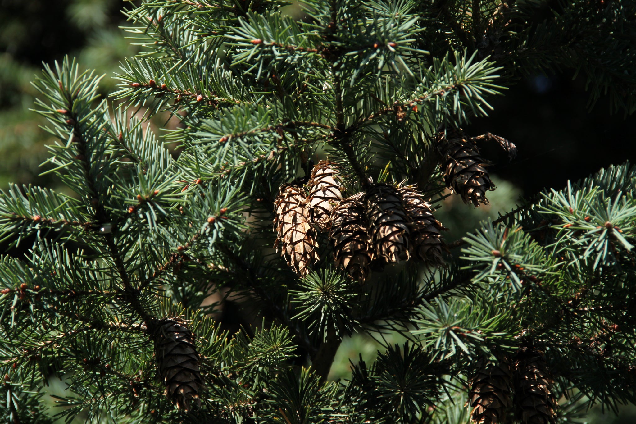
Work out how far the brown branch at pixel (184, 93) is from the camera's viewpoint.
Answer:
About 43 cm
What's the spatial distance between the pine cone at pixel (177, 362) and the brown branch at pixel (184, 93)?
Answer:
About 18 cm
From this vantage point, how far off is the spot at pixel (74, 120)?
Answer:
About 35 cm
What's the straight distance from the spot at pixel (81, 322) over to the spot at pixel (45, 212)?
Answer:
About 9 cm
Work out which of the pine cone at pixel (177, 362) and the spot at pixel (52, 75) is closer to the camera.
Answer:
The spot at pixel (52, 75)
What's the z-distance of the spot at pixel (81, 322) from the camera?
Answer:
About 42 cm
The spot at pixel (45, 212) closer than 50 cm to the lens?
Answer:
Yes
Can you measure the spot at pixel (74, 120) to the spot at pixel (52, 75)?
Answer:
About 3 cm
